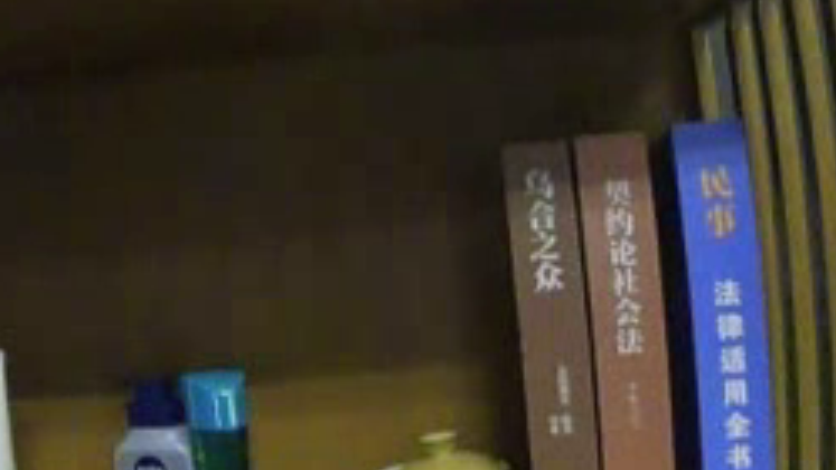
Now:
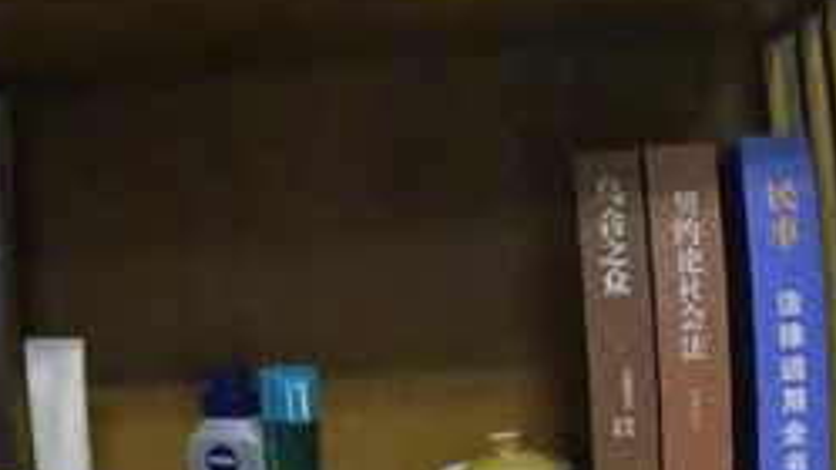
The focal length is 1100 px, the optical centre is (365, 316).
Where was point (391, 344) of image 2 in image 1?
[320, 346]
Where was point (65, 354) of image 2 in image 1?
out of view
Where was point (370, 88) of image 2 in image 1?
[290, 85]
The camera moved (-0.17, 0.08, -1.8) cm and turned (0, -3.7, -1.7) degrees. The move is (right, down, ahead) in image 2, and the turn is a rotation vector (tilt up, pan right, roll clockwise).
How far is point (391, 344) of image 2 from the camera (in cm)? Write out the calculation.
Same point in image 1: (320, 346)
Lens distortion: small
Without the rotation = (320, 346) rotated by (0, 3.7, 1.7) degrees = (390, 346)
Disparity in y = 346 − 344 = 2 px, too small to triangulate
Estimated depth ≈ 74.3 cm
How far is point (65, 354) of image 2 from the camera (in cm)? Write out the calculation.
Same point in image 1: out of view, so can't triangulate
Estimated depth ≈ 68.5 cm
